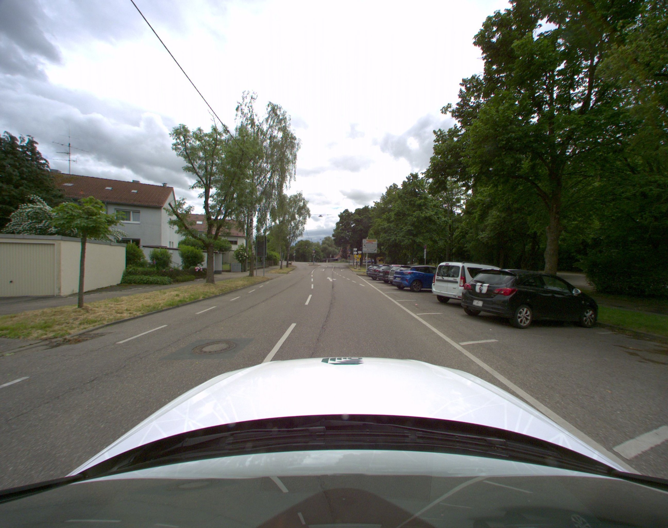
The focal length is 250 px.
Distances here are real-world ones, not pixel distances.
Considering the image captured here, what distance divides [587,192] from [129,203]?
3580cm

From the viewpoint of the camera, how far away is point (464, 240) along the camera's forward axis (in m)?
30.1

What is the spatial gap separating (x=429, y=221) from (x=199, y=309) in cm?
2347

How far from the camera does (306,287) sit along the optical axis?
16020 mm

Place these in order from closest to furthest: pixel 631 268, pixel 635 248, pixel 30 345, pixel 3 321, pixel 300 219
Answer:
pixel 30 345 < pixel 3 321 < pixel 631 268 < pixel 635 248 < pixel 300 219

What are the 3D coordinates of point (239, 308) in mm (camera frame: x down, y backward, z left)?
(1653, -9147, 3632)

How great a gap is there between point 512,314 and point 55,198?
29.8 metres

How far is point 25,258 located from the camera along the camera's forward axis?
10.0 m

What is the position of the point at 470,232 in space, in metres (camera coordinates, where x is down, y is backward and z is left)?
(-3.15, -26.71, -14.14)

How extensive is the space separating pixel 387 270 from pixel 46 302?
17160mm

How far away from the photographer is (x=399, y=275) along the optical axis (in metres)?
14.2

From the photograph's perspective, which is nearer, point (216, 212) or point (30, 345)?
point (30, 345)

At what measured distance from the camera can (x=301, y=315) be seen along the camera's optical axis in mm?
7651

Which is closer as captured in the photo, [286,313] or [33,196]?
[286,313]

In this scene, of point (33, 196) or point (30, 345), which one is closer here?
point (30, 345)

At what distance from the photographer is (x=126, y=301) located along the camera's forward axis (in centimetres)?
927

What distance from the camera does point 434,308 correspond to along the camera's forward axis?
8.26 meters

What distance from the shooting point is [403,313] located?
755 centimetres

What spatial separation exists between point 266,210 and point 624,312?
22.1 meters

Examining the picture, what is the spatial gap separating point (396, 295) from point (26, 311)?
1227 cm

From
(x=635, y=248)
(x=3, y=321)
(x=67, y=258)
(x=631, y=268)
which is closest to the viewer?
(x=3, y=321)

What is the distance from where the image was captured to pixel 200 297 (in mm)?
11615

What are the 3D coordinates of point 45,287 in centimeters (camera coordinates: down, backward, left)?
(102, -1025, 1202)
